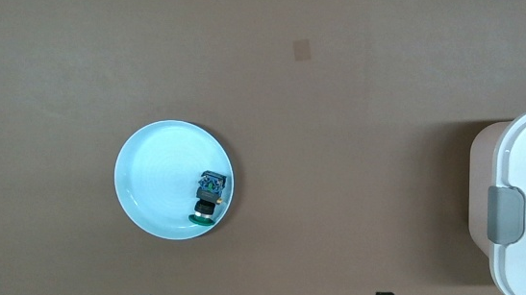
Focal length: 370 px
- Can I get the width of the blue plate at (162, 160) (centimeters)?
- about 18.4 centimeters
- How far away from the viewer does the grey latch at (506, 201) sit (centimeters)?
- about 40.9 centimeters
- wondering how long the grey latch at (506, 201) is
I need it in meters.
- about 0.064 meters
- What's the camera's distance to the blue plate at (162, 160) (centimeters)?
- about 57.8 centimeters
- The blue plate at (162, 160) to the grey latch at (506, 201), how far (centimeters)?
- about 47.0 centimeters
